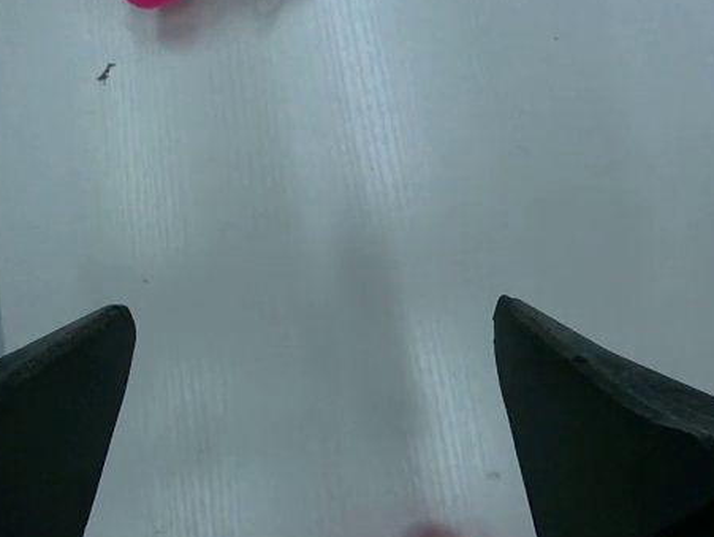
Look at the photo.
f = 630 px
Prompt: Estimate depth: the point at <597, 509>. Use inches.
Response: Roughly 3.8 inches.

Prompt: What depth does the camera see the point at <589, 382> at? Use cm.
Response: Its depth is about 9.7 centimetres.

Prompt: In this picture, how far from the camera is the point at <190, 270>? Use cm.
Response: The point at <190, 270> sits about 32.5 centimetres away.

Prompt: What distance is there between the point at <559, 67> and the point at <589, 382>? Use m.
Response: Somewhere around 0.278 metres.

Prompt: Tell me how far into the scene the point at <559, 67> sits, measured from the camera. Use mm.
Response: Close to 334 millimetres.

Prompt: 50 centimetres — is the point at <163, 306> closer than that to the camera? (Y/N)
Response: Y

